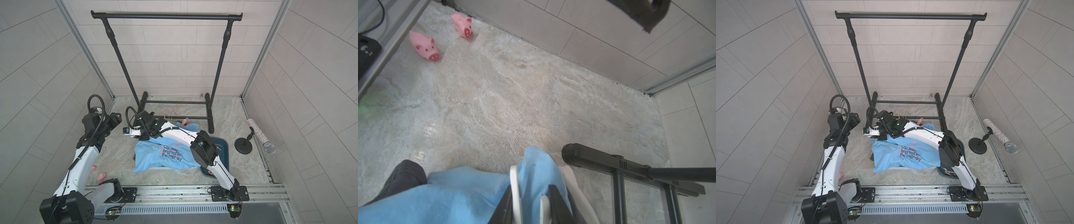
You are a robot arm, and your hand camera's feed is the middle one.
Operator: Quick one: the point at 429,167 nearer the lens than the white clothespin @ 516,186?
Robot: no
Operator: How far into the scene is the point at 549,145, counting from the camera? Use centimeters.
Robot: 26.6
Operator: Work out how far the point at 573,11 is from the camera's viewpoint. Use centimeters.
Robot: 31.8
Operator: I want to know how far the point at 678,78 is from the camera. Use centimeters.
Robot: 39.5
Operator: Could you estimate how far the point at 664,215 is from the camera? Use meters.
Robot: 0.308
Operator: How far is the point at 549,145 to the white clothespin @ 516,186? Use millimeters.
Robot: 191
